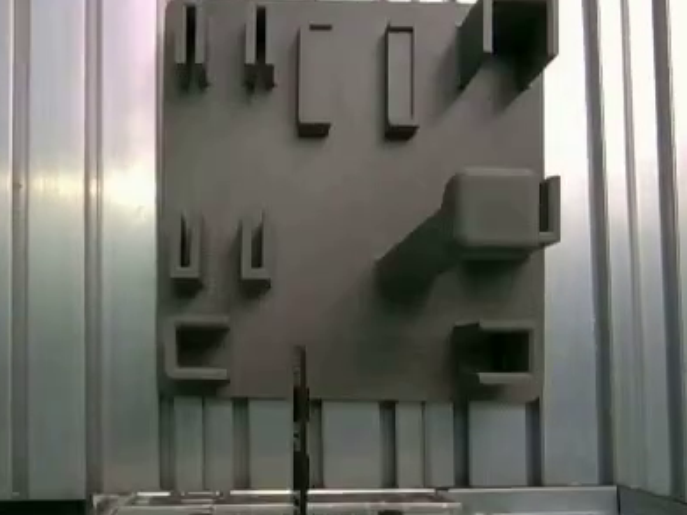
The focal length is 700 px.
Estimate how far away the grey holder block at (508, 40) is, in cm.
34.6
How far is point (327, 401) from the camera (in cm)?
37.6
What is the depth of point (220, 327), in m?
0.342
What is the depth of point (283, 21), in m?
0.376
